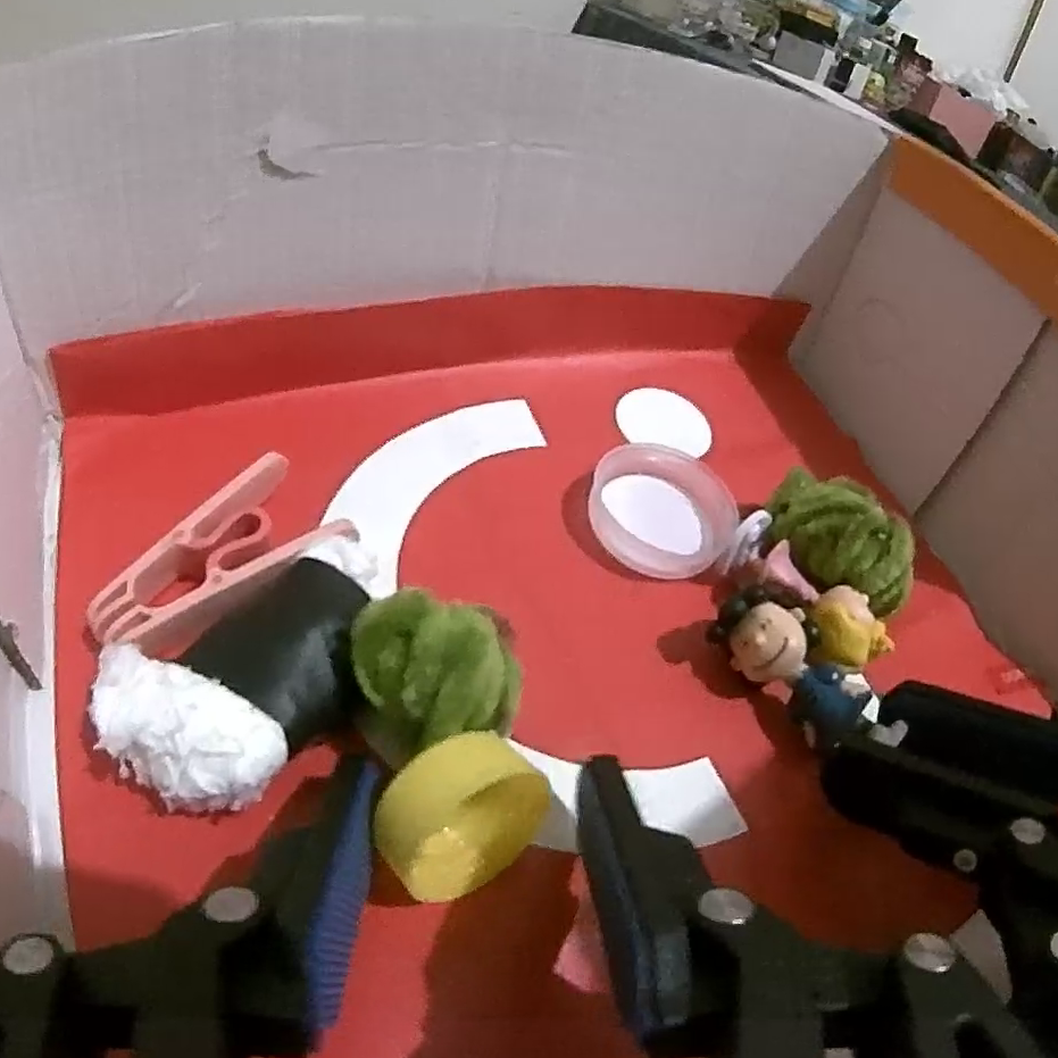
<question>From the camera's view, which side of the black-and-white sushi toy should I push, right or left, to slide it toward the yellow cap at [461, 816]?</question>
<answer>left</answer>
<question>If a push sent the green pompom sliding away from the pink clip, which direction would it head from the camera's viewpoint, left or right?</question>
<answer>right</answer>
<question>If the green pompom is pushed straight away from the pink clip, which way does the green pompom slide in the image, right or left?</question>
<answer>right</answer>
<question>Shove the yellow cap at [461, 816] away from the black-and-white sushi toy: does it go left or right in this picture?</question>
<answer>right</answer>
